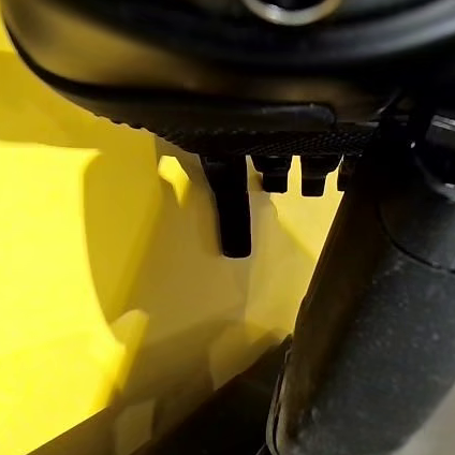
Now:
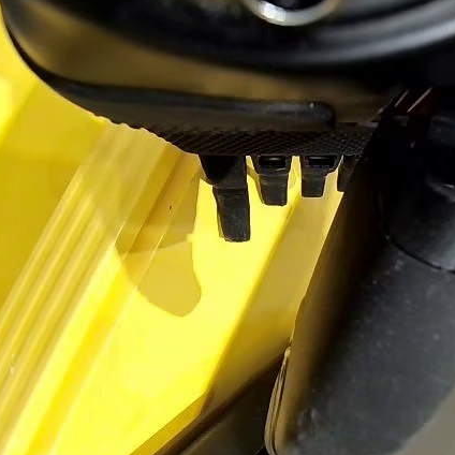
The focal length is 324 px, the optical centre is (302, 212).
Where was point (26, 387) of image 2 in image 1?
out of view
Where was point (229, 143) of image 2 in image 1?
on the gripper
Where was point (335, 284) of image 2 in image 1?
on the gripper
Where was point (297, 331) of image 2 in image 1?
on the gripper
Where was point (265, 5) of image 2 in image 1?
moved
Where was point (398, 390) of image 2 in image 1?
on the gripper
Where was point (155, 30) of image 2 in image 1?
on the gripper
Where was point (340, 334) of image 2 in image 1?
on the gripper
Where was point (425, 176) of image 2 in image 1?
on the gripper
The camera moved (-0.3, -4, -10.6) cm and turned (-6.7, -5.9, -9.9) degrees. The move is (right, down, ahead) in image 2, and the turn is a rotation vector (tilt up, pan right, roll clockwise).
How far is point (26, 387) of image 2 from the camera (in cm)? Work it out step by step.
Same point in image 1: out of view, so can't triangulate
Estimated depth: about 12.2 cm
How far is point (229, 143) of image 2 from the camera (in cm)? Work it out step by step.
Same point in image 1: it moves with the camera, so can't triangulate
Estimated depth: about 8.0 cm
